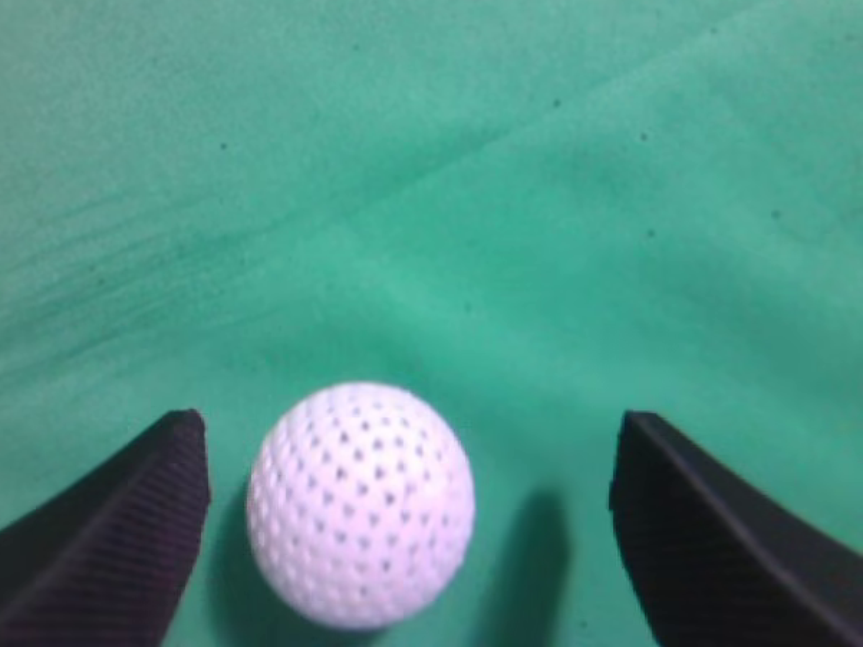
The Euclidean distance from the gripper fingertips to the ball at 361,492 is 1.4 cm.
